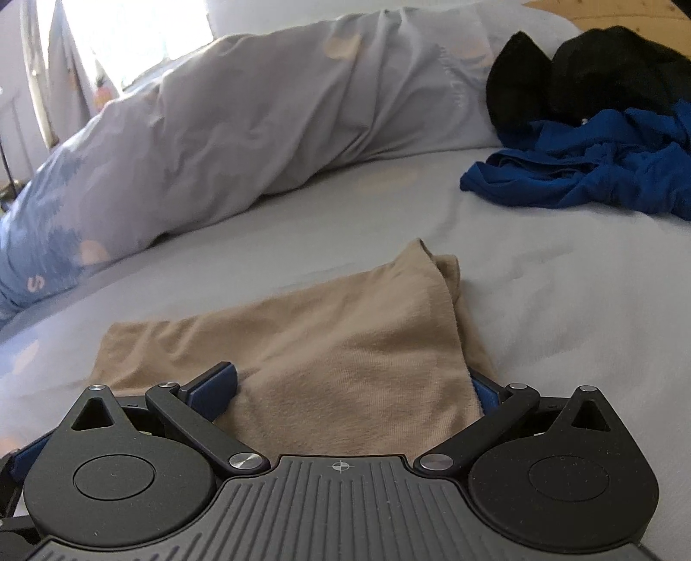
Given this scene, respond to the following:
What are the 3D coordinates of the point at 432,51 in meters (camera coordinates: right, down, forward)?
(0.150, -0.391, 0.415)

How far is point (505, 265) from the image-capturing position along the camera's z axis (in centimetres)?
19.0

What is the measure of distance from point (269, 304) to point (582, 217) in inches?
9.97

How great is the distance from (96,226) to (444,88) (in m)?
0.615

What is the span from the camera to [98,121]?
0.421 metres

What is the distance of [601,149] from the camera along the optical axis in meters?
0.262

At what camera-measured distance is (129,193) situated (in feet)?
1.343

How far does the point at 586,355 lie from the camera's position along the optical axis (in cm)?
11.6

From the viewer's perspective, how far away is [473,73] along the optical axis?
41.5cm

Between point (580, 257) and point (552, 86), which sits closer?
point (580, 257)

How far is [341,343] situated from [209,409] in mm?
54

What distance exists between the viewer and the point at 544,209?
0.772 feet

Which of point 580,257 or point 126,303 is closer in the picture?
point 580,257

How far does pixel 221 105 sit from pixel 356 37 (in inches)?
10.61

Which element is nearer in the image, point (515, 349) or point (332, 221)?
point (515, 349)

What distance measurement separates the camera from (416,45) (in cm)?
41.9

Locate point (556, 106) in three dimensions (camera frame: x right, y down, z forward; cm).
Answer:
(32.4, -27.2, 34.8)

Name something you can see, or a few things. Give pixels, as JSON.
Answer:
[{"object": "crumpled blue garment", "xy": [582, 172]}, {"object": "black garment", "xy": [582, 68]}, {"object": "tan garment", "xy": [324, 336]}]
